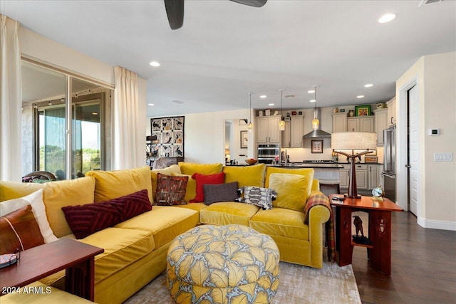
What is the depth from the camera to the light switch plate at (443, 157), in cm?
324.2
